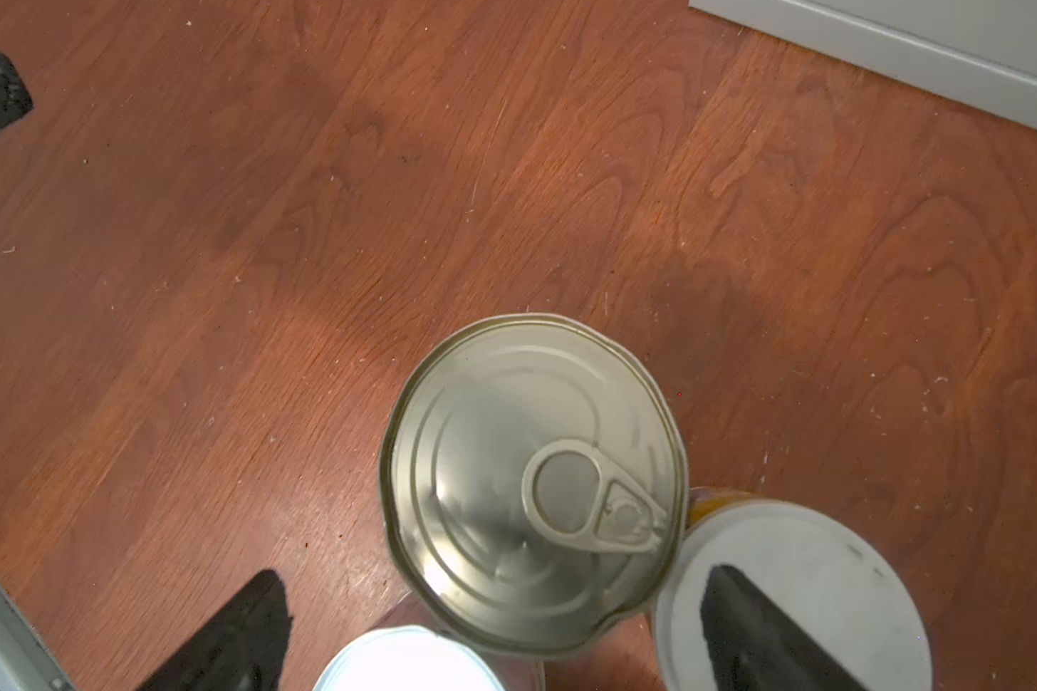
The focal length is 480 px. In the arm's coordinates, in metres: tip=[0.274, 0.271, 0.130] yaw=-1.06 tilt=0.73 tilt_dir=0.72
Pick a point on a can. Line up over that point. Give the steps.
Can: pixel (533, 461)
Where the gripper would land: (502, 573)
Error right in the picture ≈ 0.008 m
Error up in the picture ≈ 0.023 m
Picture right, in the arm's axes = (cos(yaw), sin(yaw)) = (cos(-1.06), sin(-1.06)) = (0.489, -0.872)
Picture up, in the arm's axes = (-sin(yaw), cos(yaw)) = (0.872, 0.489)
Move = error right · picture right + error up · picture up = 0.008 · (0.489, -0.872) + 0.023 · (0.872, 0.489) = (0.024, 0.004) m
New position = tip + move = (0.274, 0.271) + (0.024, 0.004) = (0.298, 0.275) m
Length of the move = √(0.024² + 0.004²) = 0.024 m
Lined up already (within 0.02 m)? 0.024 ≥ 0.02, so no
